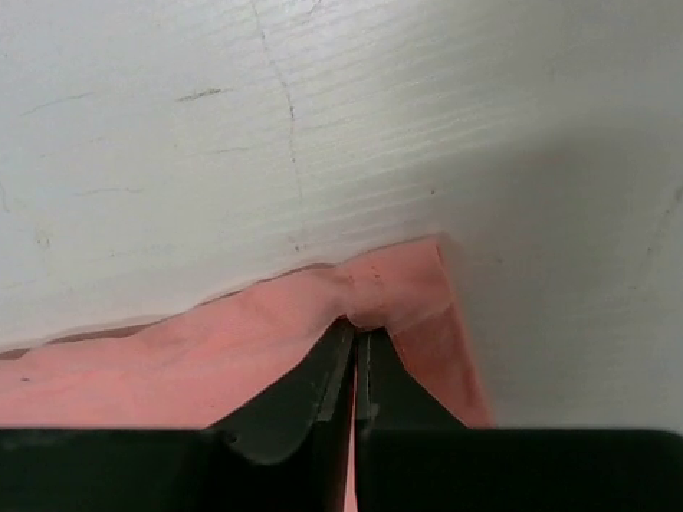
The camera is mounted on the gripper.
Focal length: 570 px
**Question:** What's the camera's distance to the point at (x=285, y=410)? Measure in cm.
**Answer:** about 8.8 centimeters

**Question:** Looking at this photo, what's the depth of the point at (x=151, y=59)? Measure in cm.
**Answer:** about 13.6 centimeters

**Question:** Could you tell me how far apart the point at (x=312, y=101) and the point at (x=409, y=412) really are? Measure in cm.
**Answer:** about 7.7 centimeters

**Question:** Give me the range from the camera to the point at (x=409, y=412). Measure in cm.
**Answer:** about 8.6 centimeters

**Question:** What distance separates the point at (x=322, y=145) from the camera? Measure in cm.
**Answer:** about 13.5 centimeters

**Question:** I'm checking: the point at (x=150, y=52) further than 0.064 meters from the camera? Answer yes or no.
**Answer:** yes

